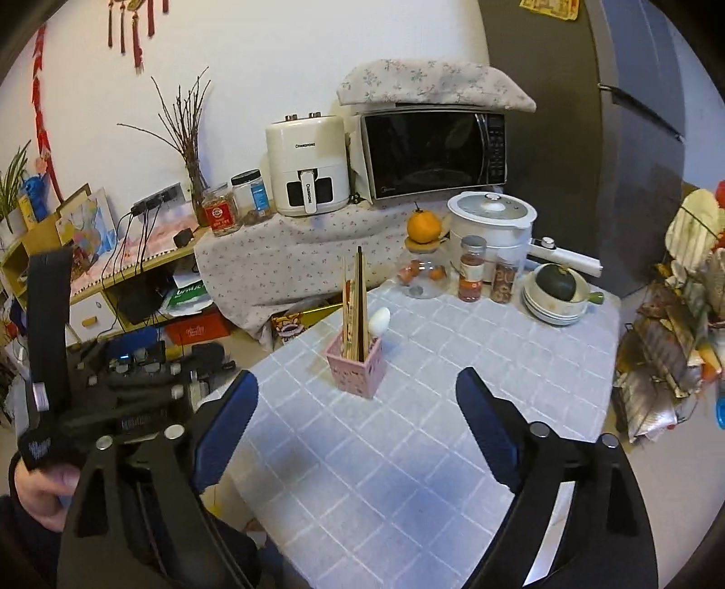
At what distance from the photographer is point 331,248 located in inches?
33.44

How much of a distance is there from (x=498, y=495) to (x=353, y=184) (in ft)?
2.871

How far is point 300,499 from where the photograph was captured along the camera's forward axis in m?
0.331

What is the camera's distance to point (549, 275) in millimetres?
496

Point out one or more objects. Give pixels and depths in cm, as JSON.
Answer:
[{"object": "white spoon", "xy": [379, 321], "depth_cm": 43.7}, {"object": "pink perforated utensil holder", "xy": [357, 365], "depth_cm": 40.8}, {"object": "blue checked tablecloth", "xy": [431, 431], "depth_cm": 39.9}]

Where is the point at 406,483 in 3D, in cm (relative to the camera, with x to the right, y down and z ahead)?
(7.1, 26.5, 33.7)

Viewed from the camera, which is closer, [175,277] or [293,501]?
[293,501]

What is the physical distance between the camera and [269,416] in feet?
1.498

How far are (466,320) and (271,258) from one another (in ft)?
1.908

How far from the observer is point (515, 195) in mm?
940

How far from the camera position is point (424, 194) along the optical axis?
31.07 inches

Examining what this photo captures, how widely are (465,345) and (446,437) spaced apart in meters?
0.203

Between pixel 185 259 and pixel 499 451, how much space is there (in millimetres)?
1115

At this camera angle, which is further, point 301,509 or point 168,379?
point 301,509

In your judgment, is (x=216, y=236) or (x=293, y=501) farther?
(x=216, y=236)

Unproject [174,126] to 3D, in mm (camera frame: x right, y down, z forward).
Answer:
(-650, -616, 687)

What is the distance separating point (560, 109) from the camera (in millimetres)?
536

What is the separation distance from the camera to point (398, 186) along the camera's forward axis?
2.383 feet
